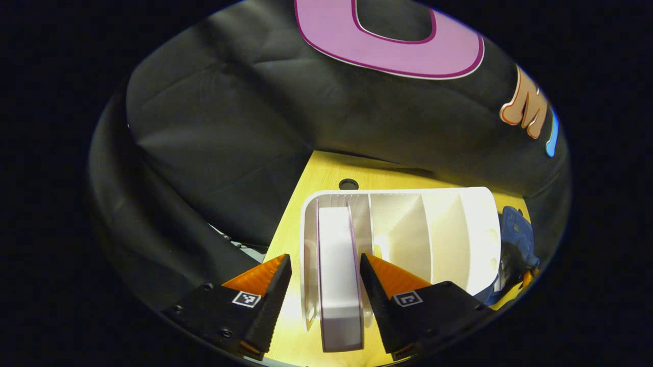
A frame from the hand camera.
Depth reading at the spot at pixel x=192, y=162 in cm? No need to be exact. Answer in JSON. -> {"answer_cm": 29}
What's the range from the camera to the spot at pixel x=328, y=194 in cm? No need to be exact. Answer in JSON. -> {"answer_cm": 20}
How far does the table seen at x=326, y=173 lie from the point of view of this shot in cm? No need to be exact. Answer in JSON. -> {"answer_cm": 47}
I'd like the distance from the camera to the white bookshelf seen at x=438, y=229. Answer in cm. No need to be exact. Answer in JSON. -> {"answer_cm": 26}
